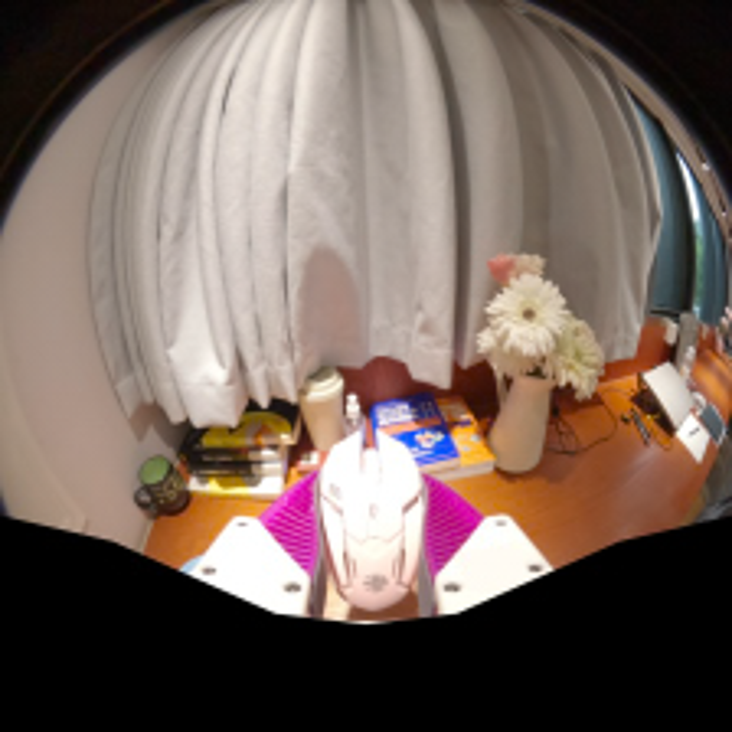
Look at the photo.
Question: Can you tell how far the blue-covered book @ [419, 429] is from the camera (inches)? No need to be exact. Number only.
Answer: 22

Question: Depth of the surface at [566, 197] from the viewer (inches)? No need to be exact. Number only.
Answer: 16

Question: Which is further off, the surface at [191, 560] or the surface at [200, 462]?
Answer: surface at [200, 462]

Question: The blue-covered book @ [419, 429] is how far from the surface at [191, 560] (inches)? No need to be exact. Number only.
Answer: 20

